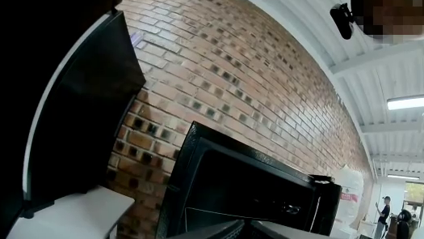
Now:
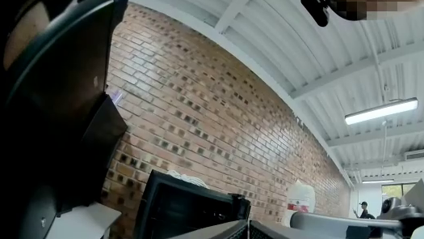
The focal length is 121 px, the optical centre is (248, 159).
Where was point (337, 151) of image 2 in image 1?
[368, 139]
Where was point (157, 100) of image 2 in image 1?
[186, 51]
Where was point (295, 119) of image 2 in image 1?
[336, 96]
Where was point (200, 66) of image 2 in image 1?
[237, 20]
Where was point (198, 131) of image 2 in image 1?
[239, 93]
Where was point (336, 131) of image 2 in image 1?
[371, 116]
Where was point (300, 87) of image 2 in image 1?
[340, 62]
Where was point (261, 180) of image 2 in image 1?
[305, 161]
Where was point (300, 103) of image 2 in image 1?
[339, 80]
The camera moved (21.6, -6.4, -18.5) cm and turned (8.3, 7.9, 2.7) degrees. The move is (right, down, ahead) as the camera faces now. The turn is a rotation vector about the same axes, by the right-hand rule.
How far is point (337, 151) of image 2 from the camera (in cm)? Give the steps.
Match in image 1: (368, 139)
Lens distortion: too large to triangulate
Depth ≈ 320.1 cm
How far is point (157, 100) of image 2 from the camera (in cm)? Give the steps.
Match in image 1: (186, 51)
Lens distortion: too large to triangulate
Depth ≈ 67.2 cm
